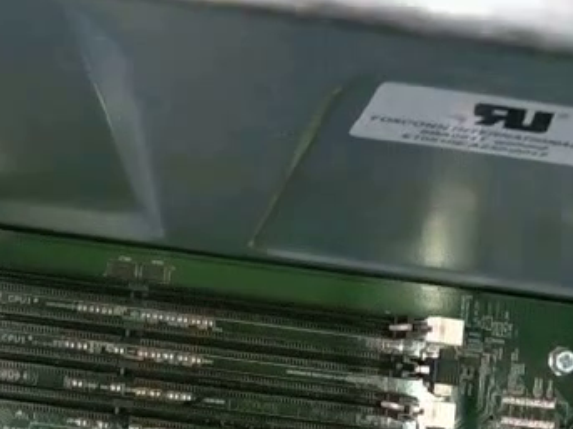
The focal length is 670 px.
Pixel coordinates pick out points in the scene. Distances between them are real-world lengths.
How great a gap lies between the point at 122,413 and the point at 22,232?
56 millimetres

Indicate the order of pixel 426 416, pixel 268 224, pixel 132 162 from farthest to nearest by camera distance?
pixel 426 416 → pixel 268 224 → pixel 132 162

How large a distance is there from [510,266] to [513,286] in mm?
25

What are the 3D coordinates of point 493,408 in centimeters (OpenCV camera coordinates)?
(5.7, 5.4, 18.4)

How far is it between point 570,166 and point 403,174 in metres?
0.021

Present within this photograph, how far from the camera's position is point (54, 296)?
17.2cm

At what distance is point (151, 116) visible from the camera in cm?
8.6

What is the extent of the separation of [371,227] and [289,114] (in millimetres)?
57

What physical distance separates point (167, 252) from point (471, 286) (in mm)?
82

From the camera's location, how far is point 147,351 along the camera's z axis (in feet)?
0.564

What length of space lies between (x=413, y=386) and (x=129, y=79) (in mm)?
123

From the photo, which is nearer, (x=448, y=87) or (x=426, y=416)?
(x=448, y=87)

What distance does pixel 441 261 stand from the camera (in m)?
0.160

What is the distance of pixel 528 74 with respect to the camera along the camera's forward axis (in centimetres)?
6.5

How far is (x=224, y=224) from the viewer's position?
5.72 inches

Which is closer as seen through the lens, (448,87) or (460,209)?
(448,87)

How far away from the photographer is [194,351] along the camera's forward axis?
6.83 inches

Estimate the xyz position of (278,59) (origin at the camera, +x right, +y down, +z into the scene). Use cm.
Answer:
(-0.1, -1.5, 6.7)

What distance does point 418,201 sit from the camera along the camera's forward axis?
4.38 inches

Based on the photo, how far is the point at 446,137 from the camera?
8.3 centimetres

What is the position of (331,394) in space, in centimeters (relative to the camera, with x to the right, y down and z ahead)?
(1.2, 4.8, 17.6)

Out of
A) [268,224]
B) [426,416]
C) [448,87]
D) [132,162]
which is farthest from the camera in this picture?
[426,416]

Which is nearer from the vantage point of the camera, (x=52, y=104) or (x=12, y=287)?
(x=52, y=104)
